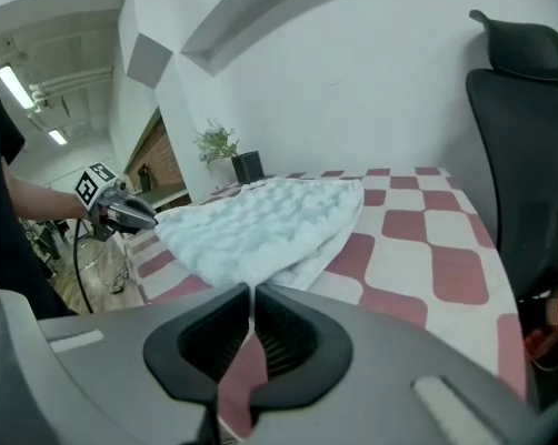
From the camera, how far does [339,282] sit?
0.178 meters

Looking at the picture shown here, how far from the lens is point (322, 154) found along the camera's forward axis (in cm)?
59.4

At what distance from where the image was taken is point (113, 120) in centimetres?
201.2

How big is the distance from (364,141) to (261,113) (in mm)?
435

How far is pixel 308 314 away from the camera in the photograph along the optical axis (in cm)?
7.7

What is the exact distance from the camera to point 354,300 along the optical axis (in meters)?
0.155

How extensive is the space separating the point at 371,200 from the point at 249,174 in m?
0.465

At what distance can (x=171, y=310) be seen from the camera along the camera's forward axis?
6.6cm

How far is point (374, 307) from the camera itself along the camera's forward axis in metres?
0.143

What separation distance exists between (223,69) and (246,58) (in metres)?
0.158

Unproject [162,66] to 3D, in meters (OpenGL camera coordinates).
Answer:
(-0.595, 0.836, -0.526)

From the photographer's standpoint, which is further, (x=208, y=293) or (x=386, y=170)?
(x=386, y=170)

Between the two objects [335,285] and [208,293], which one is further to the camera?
[335,285]

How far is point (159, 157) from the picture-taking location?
1.632 meters

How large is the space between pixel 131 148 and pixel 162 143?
1.210 metres

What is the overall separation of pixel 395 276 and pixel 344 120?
1.697 ft

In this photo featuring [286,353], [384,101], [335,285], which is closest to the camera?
[286,353]

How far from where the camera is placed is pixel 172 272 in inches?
9.47

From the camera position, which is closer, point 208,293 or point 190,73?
point 208,293

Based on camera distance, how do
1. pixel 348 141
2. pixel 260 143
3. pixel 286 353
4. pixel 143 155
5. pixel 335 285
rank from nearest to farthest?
pixel 286 353
pixel 335 285
pixel 348 141
pixel 260 143
pixel 143 155

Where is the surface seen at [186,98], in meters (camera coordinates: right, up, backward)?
(-0.421, 0.582, -0.576)

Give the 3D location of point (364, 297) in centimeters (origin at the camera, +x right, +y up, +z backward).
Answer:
(8.4, -7.5, -15.5)

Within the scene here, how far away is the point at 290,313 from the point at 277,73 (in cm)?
74.2
